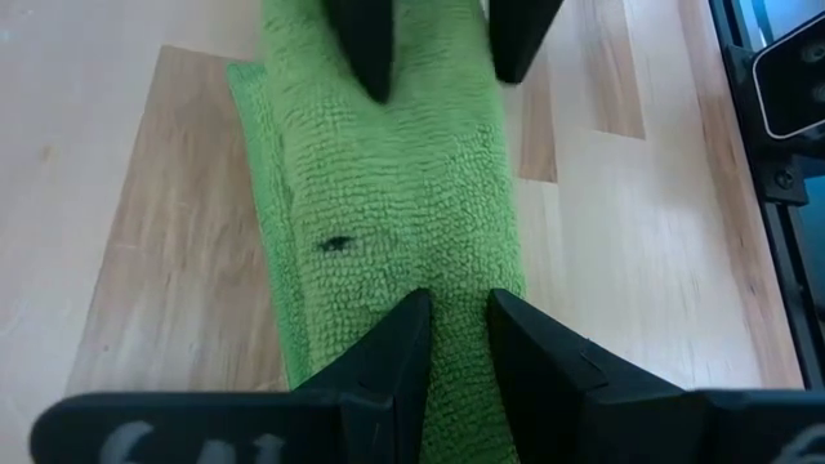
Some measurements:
which way in the cam pic up or down so the jaws face the green cloth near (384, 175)
A. down
B. up

B

How far does the hand have to reach forward to get level with the green cloth?

0.7 inches

